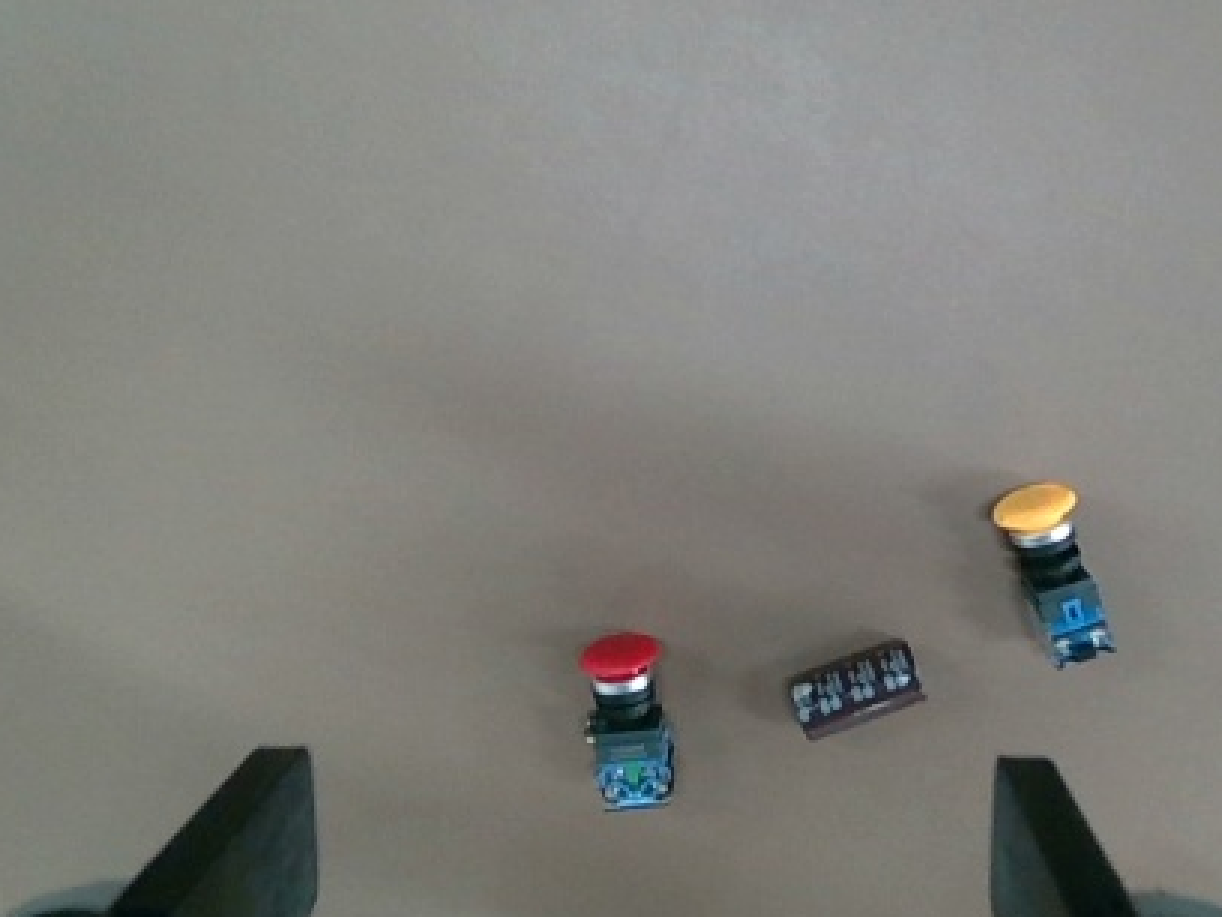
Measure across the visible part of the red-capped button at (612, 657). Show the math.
Physical size ≈ 3.6 cm
Edge pixels: (582, 657), (657, 657)
Size in pixels = 657 - 582 = 75 px
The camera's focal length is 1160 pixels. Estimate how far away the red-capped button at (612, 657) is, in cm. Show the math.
Distance from the camera = focal length × physical size / size in pixels = 1160 × 3.6 / 75 = 55.7 cm
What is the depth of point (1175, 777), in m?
0.575
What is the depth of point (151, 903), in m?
0.114
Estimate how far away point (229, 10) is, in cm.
54.1
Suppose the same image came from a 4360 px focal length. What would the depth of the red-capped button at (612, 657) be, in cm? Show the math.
Distance from the camera = focal length × physical size / size in pixels = 4360 × 3.6 / 75 = 209.3 cm
